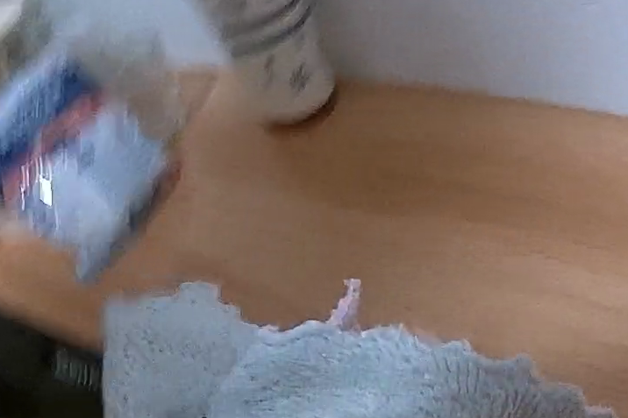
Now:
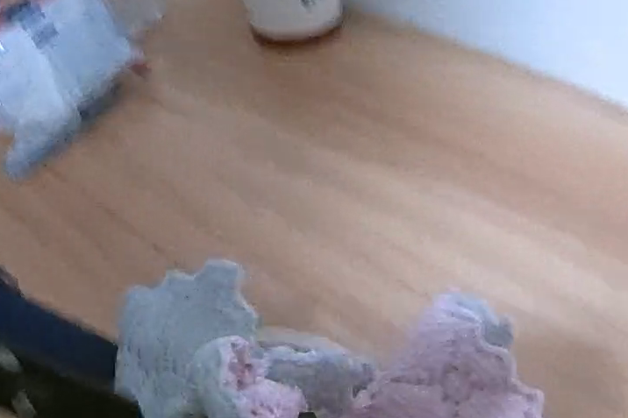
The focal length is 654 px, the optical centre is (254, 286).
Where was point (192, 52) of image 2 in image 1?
[218, 150]
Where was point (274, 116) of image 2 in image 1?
[294, 190]
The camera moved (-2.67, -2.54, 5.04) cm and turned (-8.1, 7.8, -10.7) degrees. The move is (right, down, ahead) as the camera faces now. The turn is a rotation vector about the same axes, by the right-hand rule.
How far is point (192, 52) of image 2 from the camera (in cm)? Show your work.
Same point in image 1: (218, 150)
Lens distortion: too large to triangulate
Estimated depth ≈ 45.7 cm
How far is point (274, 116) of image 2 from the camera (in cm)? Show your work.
Same point in image 1: (294, 190)
Lens distortion: small
Without the rotation = (294, 190) rotated by (8.1, -7.8, 10.7) degrees = (232, 95)
Disparity in x = 232 − 274 = -42 px
Pixels from centre = 232 − 254 = -22 px
Depth = (focal length × move right − pixels from centre × move ahead) ÷ disparity = (654 × (-2.67) − (-22) × 5.04) ÷ (-42) = (-1746.18 − (-110.88)) ÷ (-42) = -1635.3 ÷ (-42) = 38.9 cm
